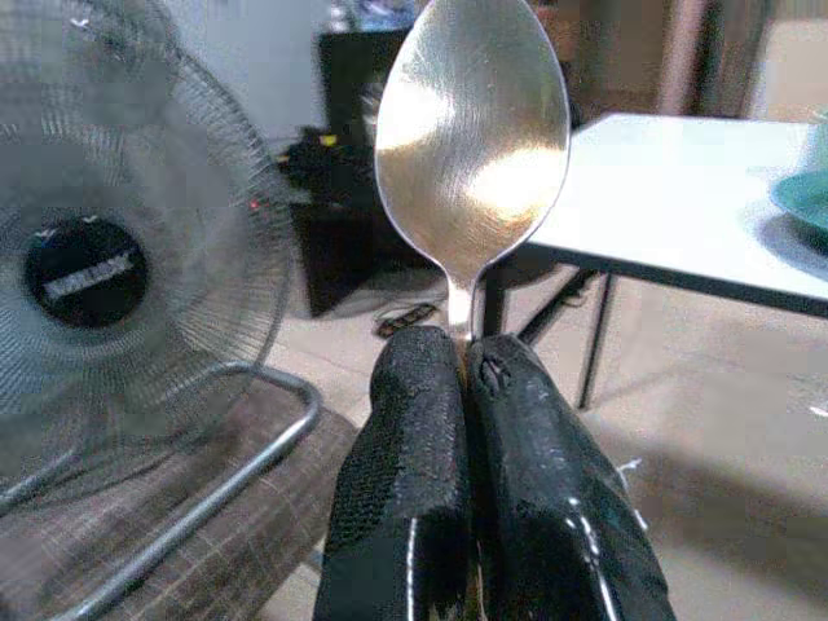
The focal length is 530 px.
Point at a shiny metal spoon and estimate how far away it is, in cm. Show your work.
Position in the image: (472, 126)
Opposite edges: (378, 177), (563, 177)
Apparent size = 563 − 378 = 185 px
Physical size ≈ 4.1 cm
Distance = focal length × physical size ÷ apparent size = 530 × 4.1 ÷ 185 = 11.7 cm
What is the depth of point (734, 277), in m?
0.416
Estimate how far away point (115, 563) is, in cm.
51.7
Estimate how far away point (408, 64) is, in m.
0.119
